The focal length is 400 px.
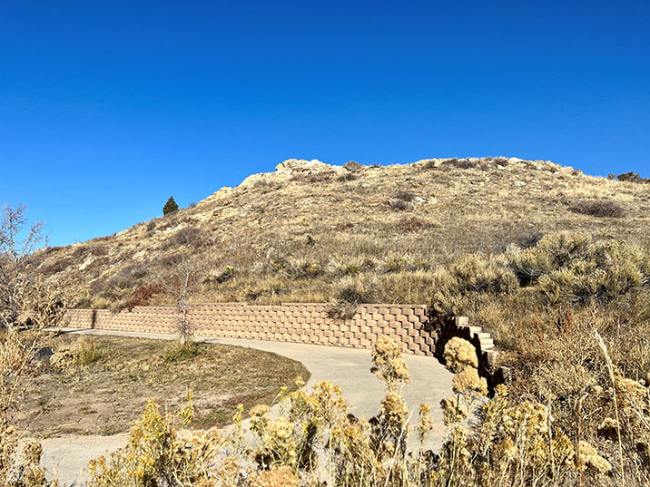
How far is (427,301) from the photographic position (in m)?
10.6

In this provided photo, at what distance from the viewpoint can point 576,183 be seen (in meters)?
35.2

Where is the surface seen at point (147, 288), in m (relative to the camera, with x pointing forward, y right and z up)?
(18.80, -8.49, -2.17)

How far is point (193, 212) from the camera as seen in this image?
129ft

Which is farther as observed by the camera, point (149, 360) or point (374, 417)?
point (149, 360)

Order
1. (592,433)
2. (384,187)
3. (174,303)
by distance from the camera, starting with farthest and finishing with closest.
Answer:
(384,187) → (174,303) → (592,433)

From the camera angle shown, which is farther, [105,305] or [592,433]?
[105,305]

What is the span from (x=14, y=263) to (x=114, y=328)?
6959 mm

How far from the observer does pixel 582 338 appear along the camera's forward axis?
513 centimetres

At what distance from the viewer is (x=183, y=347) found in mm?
10305

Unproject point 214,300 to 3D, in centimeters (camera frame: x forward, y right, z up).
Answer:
(1559, -435, -225)

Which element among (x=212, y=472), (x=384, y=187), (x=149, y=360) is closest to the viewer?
(x=212, y=472)

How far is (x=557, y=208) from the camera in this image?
25864mm

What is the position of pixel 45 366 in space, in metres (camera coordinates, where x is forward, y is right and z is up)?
(9.27, -6.60, -2.91)

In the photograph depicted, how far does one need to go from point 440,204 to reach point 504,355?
22895 millimetres

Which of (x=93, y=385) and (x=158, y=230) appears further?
(x=158, y=230)

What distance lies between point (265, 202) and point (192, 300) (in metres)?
20.8

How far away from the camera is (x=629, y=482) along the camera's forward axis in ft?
8.04

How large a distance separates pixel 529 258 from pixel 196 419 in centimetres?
819

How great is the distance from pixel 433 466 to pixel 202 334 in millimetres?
13661

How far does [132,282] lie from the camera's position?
22047mm

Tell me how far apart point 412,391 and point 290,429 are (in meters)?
5.16

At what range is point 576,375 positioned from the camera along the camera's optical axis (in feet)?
12.1
